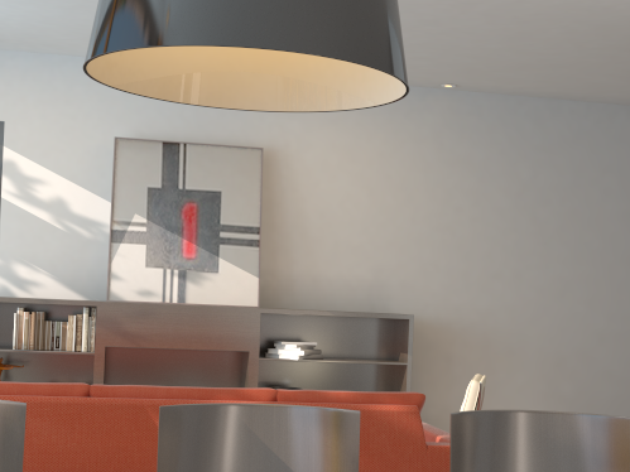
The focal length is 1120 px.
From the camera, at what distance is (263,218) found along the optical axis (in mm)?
9536

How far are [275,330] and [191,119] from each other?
189cm

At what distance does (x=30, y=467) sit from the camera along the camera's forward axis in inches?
177

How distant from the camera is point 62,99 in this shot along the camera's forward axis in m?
9.32

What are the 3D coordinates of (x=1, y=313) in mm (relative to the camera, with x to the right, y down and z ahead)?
(-2472, 620, 9005)

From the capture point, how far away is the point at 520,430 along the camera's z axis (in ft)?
9.32

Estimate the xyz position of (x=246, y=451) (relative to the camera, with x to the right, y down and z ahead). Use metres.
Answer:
(-0.17, 0.52, 2.71)

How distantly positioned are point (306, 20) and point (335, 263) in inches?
311

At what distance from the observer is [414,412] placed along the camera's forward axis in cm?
470

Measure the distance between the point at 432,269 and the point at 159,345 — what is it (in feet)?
8.31

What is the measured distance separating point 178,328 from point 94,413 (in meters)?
4.21

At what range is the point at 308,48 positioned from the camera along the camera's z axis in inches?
68.7

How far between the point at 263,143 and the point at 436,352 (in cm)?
234

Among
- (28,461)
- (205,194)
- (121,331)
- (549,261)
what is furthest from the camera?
(549,261)

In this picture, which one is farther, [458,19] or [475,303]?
[475,303]

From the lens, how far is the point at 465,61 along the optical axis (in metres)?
8.71

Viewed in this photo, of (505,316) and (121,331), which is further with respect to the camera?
(505,316)

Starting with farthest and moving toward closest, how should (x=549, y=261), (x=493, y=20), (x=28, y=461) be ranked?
(x=549, y=261), (x=493, y=20), (x=28, y=461)

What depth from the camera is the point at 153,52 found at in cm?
219

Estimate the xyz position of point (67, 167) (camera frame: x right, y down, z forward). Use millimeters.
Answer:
(-2007, -553, 9301)

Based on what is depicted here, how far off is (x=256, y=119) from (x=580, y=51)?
282 centimetres

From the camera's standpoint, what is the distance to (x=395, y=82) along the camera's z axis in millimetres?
2076
